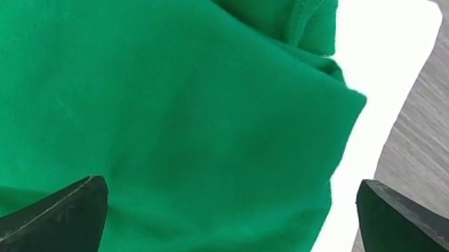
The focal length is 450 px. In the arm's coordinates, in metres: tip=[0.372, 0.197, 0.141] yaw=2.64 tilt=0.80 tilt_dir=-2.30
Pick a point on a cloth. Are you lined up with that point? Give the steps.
Cloth: at (64, 35)
Spot straight below the gripper: (215, 175)
Offset right in the picture ≈ -0.053 m
Offset up in the picture ≈ 0.051 m
Picture right, in the arm's axes = (cos(yaw), sin(yaw)) = (cos(2.64), sin(2.64)) = (-0.877, 0.481)
Picture up, in the arm's axes = (-sin(yaw), cos(yaw)) = (-0.481, -0.877)
Move = offset right × picture right + offset up × picture up = -0.053 × (-0.877, 0.481) + 0.051 × (-0.481, -0.877) = (0.022, -0.070) m
New position = tip + move = (0.372, 0.197) + (0.022, -0.070) = (0.394, 0.127) m
Length of the move = √(0.022² + (-0.070)²) = 0.073 m
Lined up (within 0.02 m)? 0.073 ≥ 0.02, so no
